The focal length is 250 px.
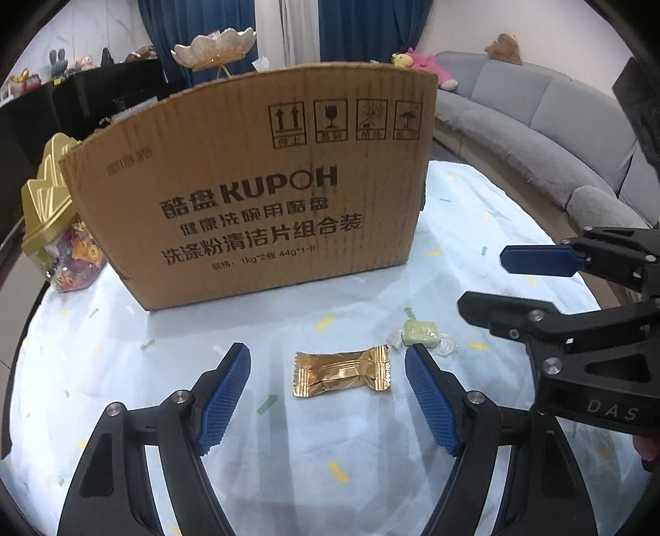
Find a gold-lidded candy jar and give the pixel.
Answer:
(54, 231)

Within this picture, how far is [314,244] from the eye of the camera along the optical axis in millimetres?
168

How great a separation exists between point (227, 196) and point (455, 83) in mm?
2323

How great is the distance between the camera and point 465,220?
0.821ft

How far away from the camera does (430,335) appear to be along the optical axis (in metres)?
0.155

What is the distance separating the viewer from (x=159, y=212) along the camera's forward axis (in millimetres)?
121

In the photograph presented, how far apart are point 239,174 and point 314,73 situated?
0.064 metres

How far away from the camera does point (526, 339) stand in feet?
0.241

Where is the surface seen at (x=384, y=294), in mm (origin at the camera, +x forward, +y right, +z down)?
(189, 43, 10)

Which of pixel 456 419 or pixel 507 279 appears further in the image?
pixel 507 279

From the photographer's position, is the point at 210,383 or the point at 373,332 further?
the point at 373,332

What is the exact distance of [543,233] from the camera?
0.235 m

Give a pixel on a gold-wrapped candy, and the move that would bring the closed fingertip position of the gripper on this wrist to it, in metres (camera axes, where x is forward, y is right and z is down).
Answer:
(341, 371), offset (0.013, 0.008, 0.019)

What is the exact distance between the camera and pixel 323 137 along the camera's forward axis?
0.376 ft

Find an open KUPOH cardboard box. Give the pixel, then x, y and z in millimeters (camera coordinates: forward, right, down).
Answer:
[251,194], at (130, -42, -47)

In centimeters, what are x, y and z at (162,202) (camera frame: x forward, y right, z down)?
(11.7, -9.4, -4.4)

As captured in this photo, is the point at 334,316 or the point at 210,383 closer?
the point at 210,383

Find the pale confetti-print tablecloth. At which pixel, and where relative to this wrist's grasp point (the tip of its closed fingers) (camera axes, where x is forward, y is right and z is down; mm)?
[124, 371], offset (14, -162, 38)

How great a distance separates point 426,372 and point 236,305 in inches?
5.76

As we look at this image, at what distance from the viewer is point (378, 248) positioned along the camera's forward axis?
0.184 metres

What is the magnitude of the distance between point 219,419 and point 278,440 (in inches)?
2.48
